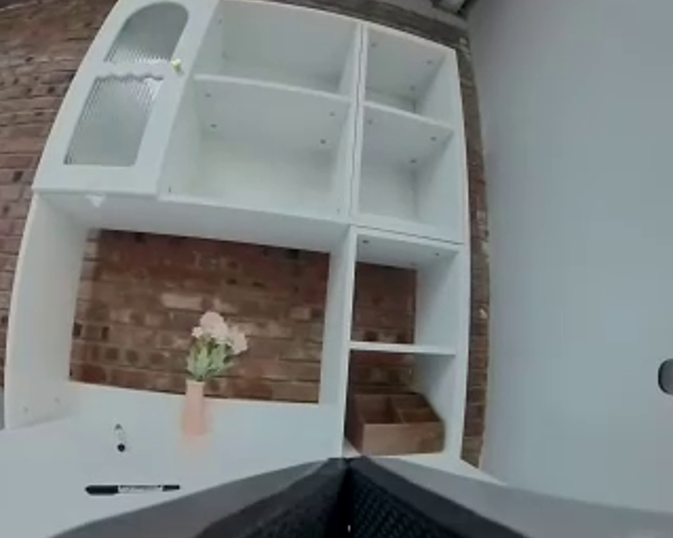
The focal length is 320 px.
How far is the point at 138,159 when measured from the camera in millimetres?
585

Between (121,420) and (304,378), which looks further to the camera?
(304,378)

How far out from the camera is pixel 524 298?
909mm

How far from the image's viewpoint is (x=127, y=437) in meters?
0.563

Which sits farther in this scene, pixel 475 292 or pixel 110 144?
pixel 475 292

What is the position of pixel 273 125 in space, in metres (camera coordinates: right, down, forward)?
(-0.173, -0.397, 0.842)

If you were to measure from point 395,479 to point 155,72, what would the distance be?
87.4cm

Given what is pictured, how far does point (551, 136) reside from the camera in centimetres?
85.5

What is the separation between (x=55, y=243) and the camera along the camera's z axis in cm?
61.1

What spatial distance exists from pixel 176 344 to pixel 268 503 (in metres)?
0.881

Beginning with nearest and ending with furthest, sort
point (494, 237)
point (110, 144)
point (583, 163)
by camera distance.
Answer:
point (110, 144), point (583, 163), point (494, 237)

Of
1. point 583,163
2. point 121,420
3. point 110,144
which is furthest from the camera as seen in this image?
point 583,163

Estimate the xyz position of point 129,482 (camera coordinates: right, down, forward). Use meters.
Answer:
(-0.328, 0.328, 0.384)

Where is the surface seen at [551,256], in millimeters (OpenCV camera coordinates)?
(622, -47, 824)

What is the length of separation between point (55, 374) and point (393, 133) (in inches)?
42.63

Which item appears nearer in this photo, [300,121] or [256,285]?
[300,121]

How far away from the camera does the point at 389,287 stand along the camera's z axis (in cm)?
99.2

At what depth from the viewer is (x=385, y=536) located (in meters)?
0.074

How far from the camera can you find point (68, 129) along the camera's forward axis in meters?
0.563

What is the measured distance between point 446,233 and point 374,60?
2.076 feet

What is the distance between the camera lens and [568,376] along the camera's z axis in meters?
0.696

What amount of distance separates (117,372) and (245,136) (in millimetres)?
773

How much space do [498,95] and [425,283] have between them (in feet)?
2.851
